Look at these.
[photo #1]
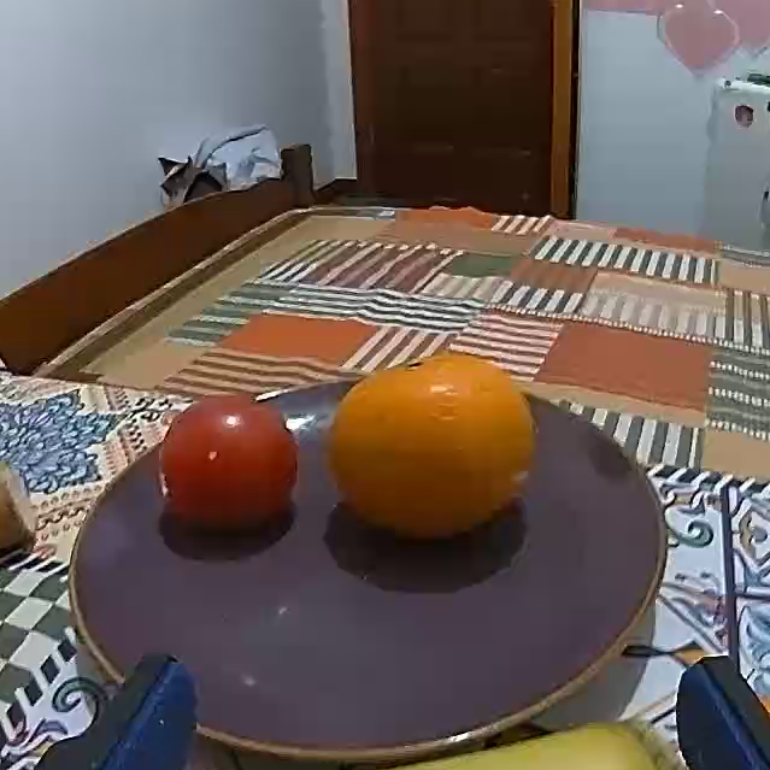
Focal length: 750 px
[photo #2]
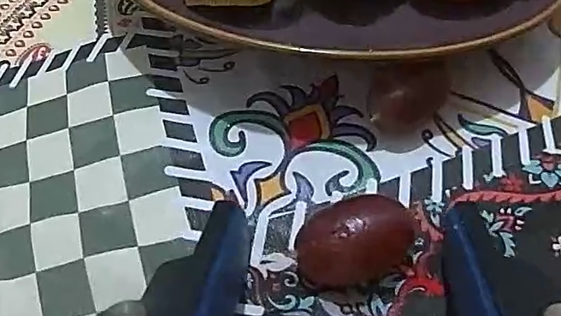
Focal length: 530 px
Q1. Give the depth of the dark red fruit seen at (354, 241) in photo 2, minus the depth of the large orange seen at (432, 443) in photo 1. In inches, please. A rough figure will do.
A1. -4

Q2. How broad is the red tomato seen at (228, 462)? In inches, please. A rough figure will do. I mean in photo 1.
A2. 2

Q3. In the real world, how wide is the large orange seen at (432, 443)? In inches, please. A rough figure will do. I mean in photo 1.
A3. 3

